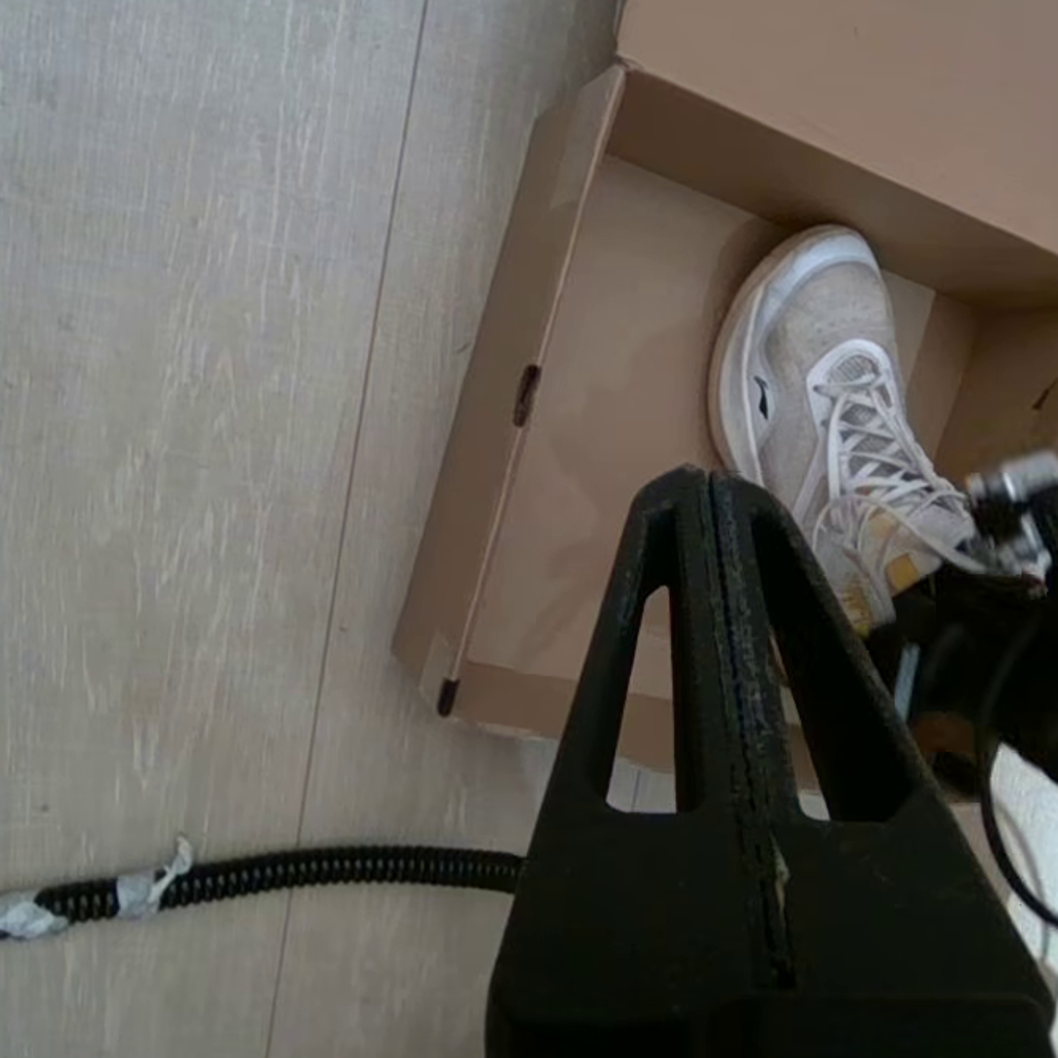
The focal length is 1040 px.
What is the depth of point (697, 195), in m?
0.601
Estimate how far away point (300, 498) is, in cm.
55.7
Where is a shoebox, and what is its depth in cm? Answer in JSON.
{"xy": [943, 105], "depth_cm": 54.4}
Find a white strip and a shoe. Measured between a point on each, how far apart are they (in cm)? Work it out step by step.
White strip: at (140, 887), depth: about 53.9 cm
Shoe: at (816, 438), depth: about 58.9 cm
Offset across the image: about 43.3 cm
Depth offset = 58.9 - 53.9 = 5.0 cm
Distance = sqrt(offset across the image^2 + depth offset^2) = sqrt(43.3^2 + 5.0^2) = 43.6 cm
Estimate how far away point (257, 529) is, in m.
0.552
